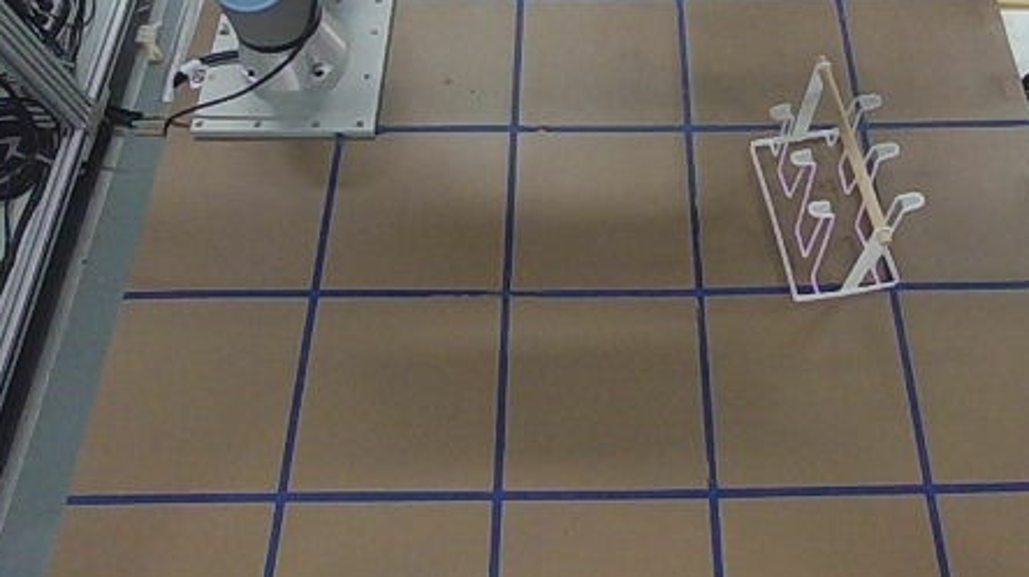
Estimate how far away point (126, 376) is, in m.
1.014
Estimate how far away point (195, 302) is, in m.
1.057
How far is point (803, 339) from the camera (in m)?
1.030
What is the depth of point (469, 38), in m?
1.259
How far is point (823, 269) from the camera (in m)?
1.067
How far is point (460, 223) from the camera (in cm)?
111.3
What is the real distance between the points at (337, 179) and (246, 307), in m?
0.200
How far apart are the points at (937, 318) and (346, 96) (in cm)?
83.5
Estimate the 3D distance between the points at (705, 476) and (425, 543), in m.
0.316
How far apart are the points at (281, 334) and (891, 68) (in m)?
0.898
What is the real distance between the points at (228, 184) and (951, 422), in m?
0.958
